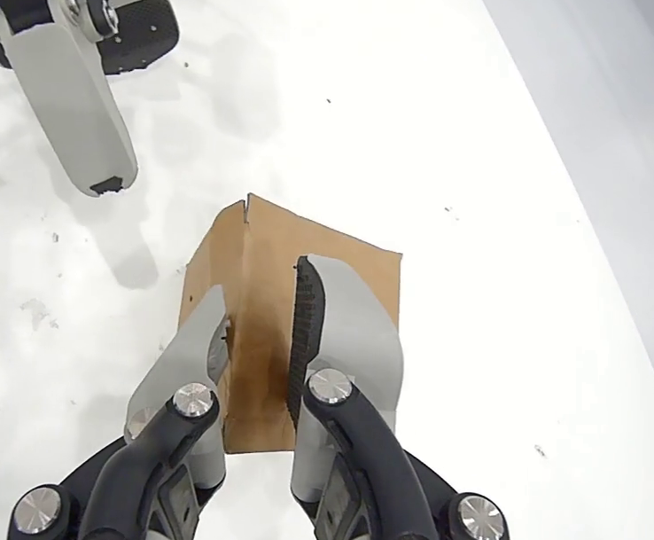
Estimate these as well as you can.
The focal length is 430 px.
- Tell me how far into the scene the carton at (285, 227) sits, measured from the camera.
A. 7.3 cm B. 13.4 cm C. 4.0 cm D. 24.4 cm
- B
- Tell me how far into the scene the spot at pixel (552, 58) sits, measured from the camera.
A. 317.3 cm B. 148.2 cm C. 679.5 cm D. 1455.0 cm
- B
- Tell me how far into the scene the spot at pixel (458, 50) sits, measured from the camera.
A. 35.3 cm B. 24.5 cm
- A
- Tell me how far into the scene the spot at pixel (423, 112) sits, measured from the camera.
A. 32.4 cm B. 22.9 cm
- A
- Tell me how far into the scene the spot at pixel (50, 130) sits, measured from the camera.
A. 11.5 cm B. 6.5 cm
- A
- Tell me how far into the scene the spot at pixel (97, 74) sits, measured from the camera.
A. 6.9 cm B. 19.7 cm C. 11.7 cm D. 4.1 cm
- C
